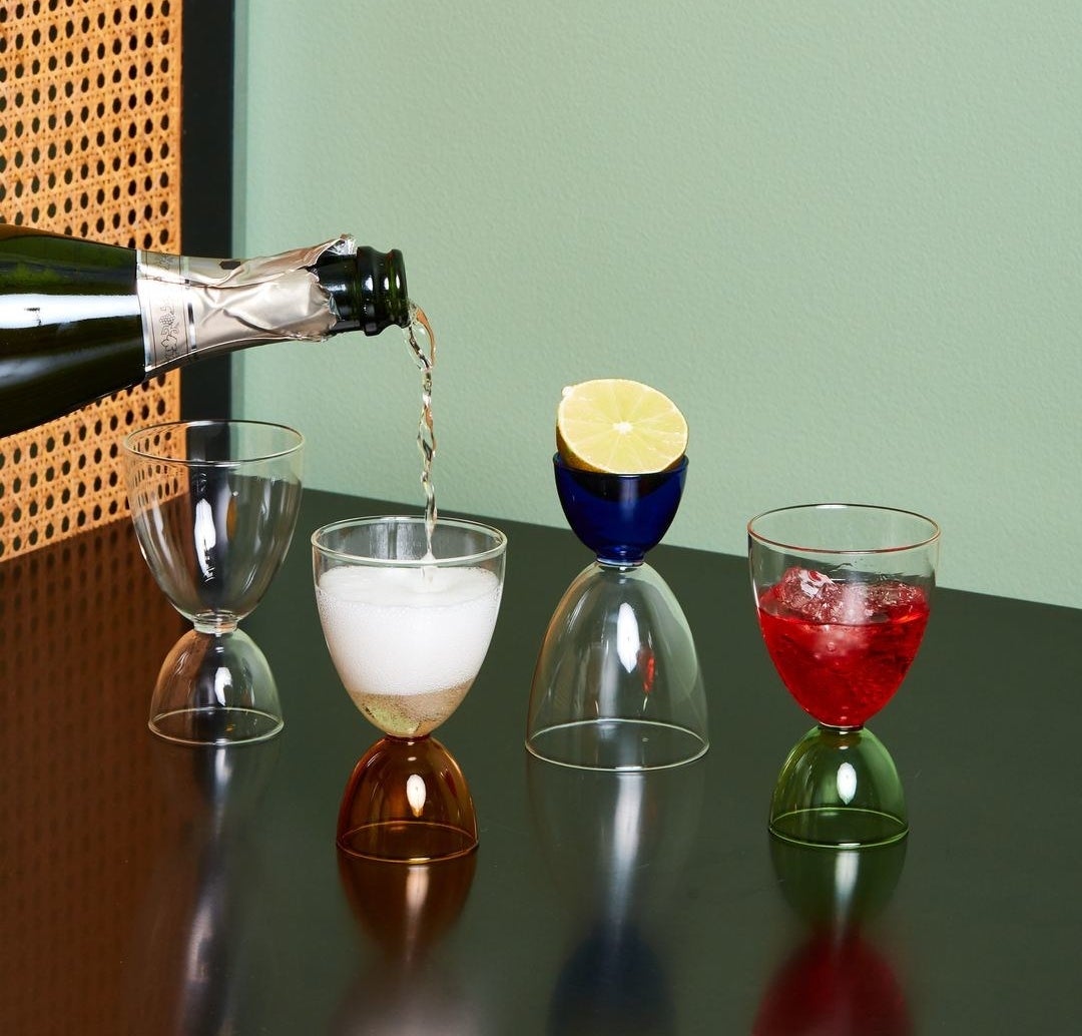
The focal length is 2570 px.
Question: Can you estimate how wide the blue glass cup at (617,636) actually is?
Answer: 65 millimeters

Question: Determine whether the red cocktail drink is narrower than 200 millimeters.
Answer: yes

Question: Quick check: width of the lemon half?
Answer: 58 millimeters

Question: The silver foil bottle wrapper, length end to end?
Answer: 90 millimeters

